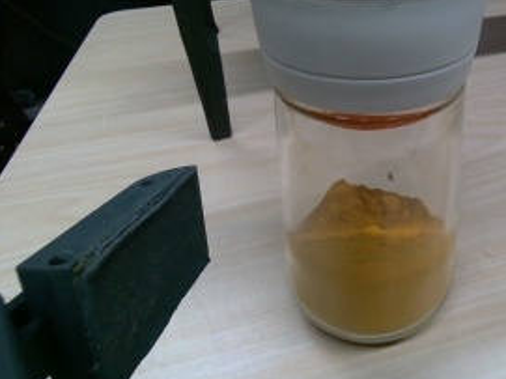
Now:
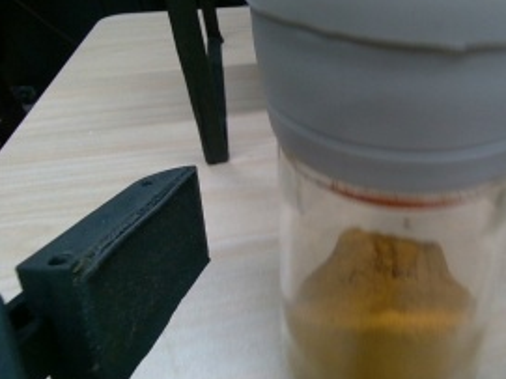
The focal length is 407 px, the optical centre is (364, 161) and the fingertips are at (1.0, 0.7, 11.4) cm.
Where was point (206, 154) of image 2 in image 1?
[211, 130]
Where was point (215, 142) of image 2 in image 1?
[219, 120]
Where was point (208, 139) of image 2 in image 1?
[212, 115]
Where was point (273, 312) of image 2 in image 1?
[278, 256]
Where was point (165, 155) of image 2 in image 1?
[173, 134]
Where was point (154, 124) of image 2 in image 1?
[161, 108]
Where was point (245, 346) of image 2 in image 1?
[255, 283]
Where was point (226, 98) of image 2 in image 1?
[226, 82]
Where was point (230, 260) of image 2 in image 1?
[239, 217]
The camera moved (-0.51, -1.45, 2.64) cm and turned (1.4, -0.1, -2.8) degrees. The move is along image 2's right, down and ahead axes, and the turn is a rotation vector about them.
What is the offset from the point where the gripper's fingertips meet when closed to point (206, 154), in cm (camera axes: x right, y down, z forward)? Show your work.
Match in image 1: (211, 130)
Lens distortion: small
Without the rotation = (211, 130) rotated by (-1.4, 0.1, 2.8) degrees = (214, 133)
Parallax in y = 133 - 154 = -21 px
Pixels from centre = 133 - 161 = -28 px
Depth = (focal length * move down - pixels from centre * move ahead) / parallax = (407 * (-1.45) - (-28) * 2.64) / (-21) = (-590.15 - (-73.92)) / (-21) = -516.23 / (-21) = 24.6 cm
Right of the camera = (x - centre x) * depth / focal length = (206 - 364) * 24.6 / 407 = -9.5 cm
Down from the camera = (y - centre y) * depth / focal length = (154 - 161) * 24.6 / 407 = -0.4 cm
Offset = (right, down, depth) - fingertips = (-9.5, -0.4, 24.6) - (1.0, 0.7, 11.4) = (-10.5, -1.1, 13.2) cm
If I closed now, would that point be between the fingertips? no
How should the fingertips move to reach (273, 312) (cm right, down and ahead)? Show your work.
Match in image 1: (278, 256)
Lens distortion: small
Without the rotation = (278, 256) rotated by (-1.4, 0.1, 2.8) degrees = (273, 262)
Parallax in y = 262 - 312 = -50 px
Pixels from centre = 262 - 161 = 101 px
Depth = (focal length * move down - pixels from centre * move ahead) / parallax = (407 * (-1.45) - 101 * 2.64) / (-50) = (-590.15 - 266.64) / (-50) = -856.79 / (-50) = 17.1 cm
Right of the camera = (x - centre x) * depth / focal length = (273 - 364) * 17.1 / 407 = -3.8 cm
Down from the camera = (y - centre y) * depth / focal length = (312 - 161) * 17.1 / 407 = 6.3 cm
Offset = (right, down, depth) - fingertips = (-3.8, 6.3, 17.1) - (1.0, 0.7, 11.4) = (-4.8, 5.6, 5.7) cm
If I closed now, would that point be between the fingertips? no
